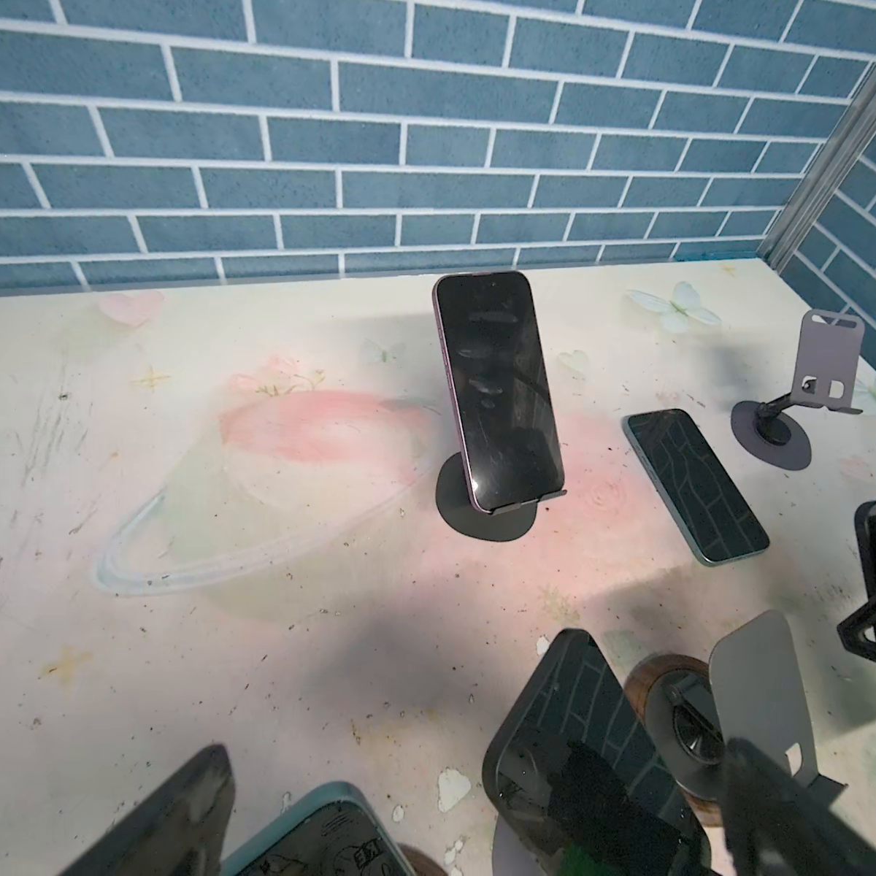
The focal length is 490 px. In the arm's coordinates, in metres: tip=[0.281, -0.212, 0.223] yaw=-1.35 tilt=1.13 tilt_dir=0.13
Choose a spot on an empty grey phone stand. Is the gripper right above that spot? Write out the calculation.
Empty grey phone stand: pixel (761, 683)
Where the gripper would land: (389, 843)
Error right in the image ≈ 0.178 m
Error up in the image ≈ 0.058 m
Image right, in the arm's axes = (cos(yaw), sin(yaw)) = (cos(-1.35), sin(-1.35)) = (0.219, -0.976)
Image up, in the arm's axes = (-sin(yaw), cos(yaw)) = (0.976, 0.219)
Move = error right * image right + error up * image up = 0.178 * (0.219, -0.976) + 0.058 * (0.976, 0.219) = (0.096, -0.161) m
Goal = tip + move = (0.281, -0.212) + (0.096, -0.161) = (0.377, -0.373) m
Length of the move = sqrt(0.096^2 + (-0.161)^2) = 0.187 m
Lined up (within 0.02 m)? 0.187 >= 0.02, so no
